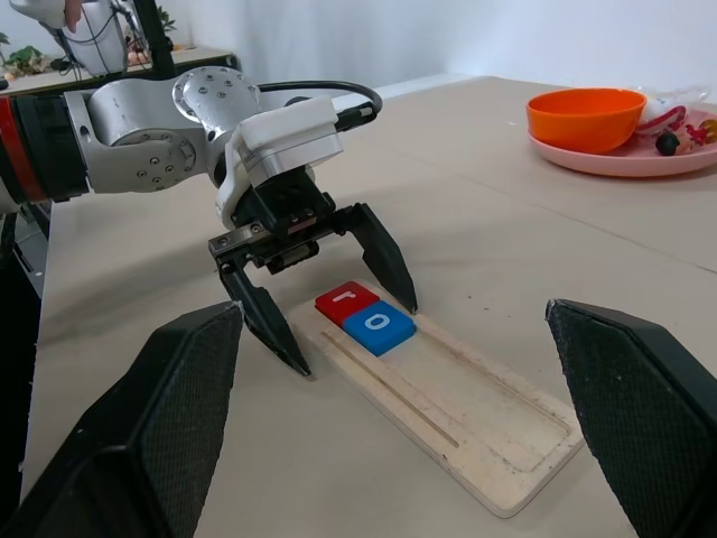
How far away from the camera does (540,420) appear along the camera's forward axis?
189 mm

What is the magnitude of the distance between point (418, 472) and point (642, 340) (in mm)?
131

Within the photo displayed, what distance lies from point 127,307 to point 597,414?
0.31 metres

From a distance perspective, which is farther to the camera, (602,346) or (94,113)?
(94,113)

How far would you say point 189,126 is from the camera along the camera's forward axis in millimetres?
262

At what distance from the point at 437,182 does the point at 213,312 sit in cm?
39.3

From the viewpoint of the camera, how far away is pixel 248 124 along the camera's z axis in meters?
0.19

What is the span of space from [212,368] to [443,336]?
181mm

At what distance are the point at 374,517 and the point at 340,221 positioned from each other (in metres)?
0.17

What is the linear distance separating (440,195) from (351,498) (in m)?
0.31

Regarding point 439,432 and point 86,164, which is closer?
point 439,432

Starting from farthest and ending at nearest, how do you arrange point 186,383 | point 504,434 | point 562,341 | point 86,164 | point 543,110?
point 543,110
point 86,164
point 504,434
point 562,341
point 186,383

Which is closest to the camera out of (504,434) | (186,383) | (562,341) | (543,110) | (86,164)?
(186,383)

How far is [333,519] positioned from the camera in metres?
0.17

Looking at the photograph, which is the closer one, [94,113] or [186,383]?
[186,383]

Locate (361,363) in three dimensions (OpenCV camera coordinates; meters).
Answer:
(0.004, 0.050, 0.233)

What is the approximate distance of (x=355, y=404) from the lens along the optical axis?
0.705 ft

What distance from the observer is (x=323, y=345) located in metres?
0.25

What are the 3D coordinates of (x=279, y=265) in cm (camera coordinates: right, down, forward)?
(-4.5, -0.2, 27.4)

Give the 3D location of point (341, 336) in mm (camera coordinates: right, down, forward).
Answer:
(-7, 39, 253)

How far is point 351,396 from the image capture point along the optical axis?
219 mm

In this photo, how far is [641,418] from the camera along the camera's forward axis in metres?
0.07

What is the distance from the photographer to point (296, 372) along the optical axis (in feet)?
0.77
